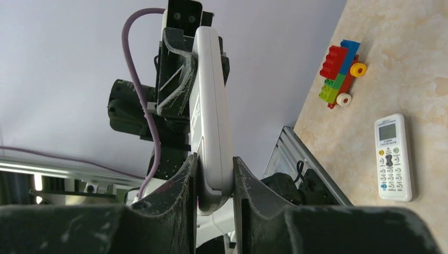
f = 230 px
Quick question, how long is the slim white remote control at (x=391, y=142)?

0.129 metres

Give the 3D distance separating the slim white remote control at (x=391, y=142) and the toy brick model at (x=343, y=68).

0.180 metres

What's the range from the camera to the slim white remote control at (x=391, y=142)?

0.351 metres

